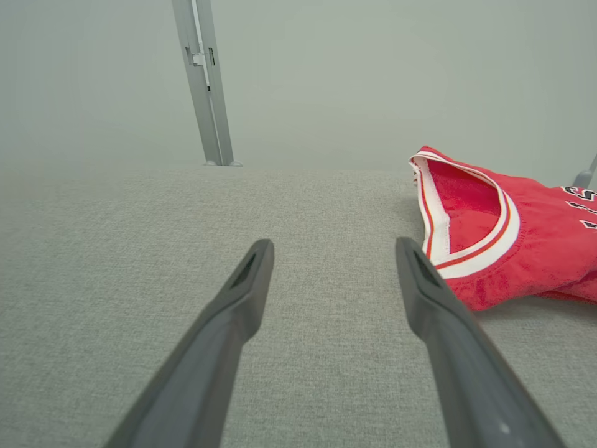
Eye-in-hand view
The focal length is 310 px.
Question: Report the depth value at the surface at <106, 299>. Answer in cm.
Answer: 24.5 cm.

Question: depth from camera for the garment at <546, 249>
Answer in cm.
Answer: 20.7 cm.

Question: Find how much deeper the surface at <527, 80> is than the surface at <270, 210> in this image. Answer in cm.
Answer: 29.9 cm.

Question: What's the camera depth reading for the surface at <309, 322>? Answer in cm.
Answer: 22.2 cm.

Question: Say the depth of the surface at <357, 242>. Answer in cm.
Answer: 29.4 cm.

